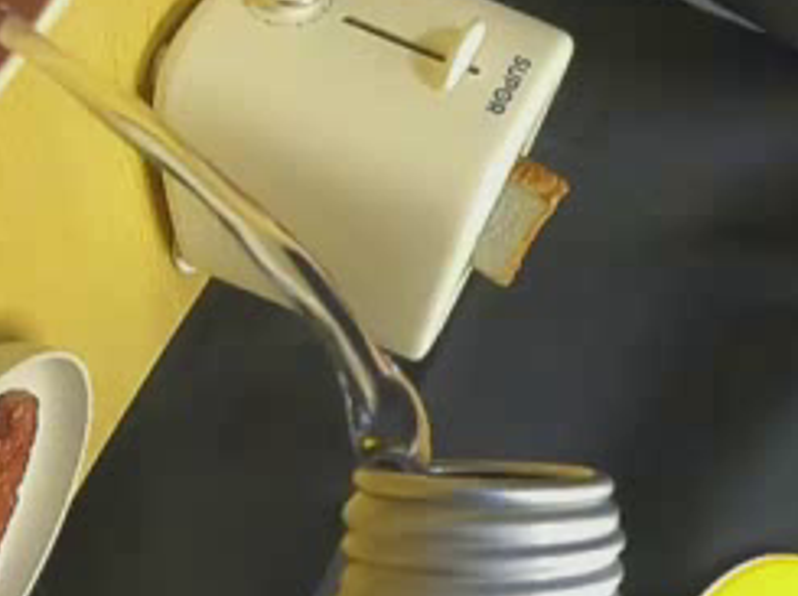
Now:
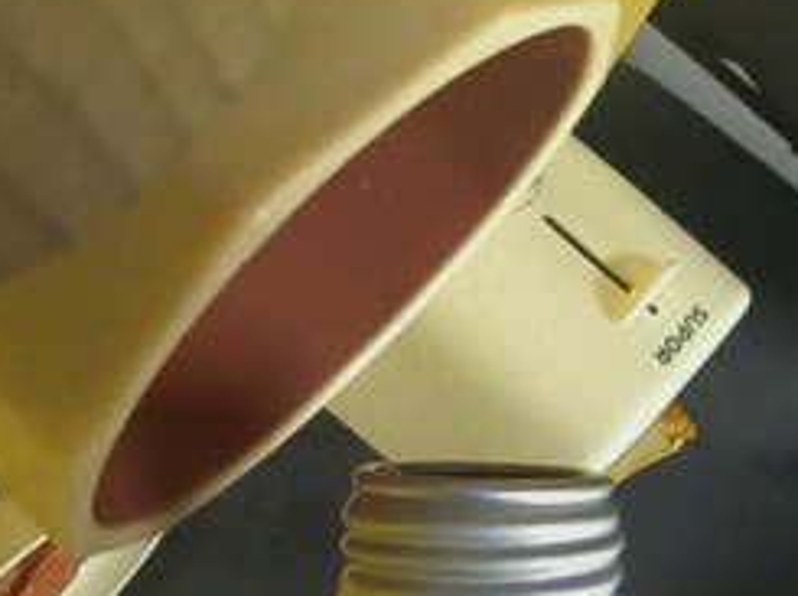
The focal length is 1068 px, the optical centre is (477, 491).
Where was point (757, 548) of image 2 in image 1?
[702, 317]
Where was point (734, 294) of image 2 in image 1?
[555, 41]
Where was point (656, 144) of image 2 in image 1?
out of view
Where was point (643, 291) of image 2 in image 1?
[456, 55]
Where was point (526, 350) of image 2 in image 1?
[364, 143]
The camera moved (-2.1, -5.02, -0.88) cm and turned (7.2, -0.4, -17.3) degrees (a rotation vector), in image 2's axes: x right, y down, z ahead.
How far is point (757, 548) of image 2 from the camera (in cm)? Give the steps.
Same point in image 1: (702, 317)
Lens distortion: too large to triangulate
Estimated depth ≈ 89.1 cm
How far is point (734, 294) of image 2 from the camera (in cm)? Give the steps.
Same point in image 1: (555, 41)
Lens distortion: too large to triangulate
Estimated depth ≈ 47.3 cm
